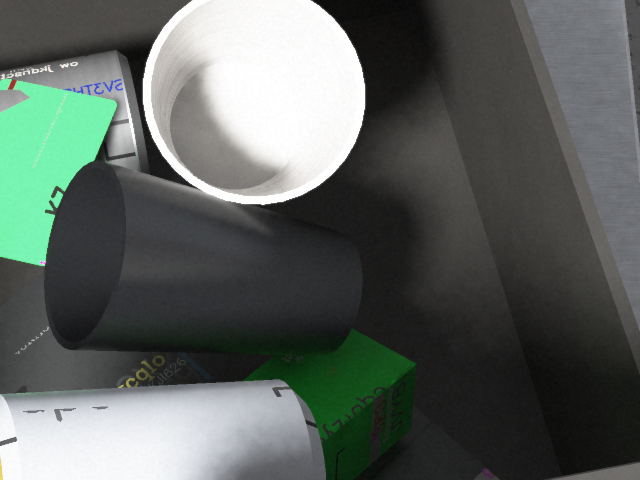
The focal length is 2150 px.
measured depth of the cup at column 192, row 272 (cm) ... 79.7
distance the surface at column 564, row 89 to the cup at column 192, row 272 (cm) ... 28.3
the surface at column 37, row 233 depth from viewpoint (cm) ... 88.3
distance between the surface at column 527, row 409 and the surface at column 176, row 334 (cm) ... 18.5
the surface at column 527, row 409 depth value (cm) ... 91.9
